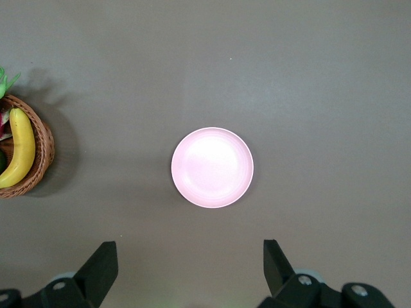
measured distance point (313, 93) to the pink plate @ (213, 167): 11.7 inches
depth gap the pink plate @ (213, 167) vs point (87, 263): 19.2 inches
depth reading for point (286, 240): 25.0 inches
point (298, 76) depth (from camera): 22.9 inches
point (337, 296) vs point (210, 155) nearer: point (337, 296)
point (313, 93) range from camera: 23.1 inches
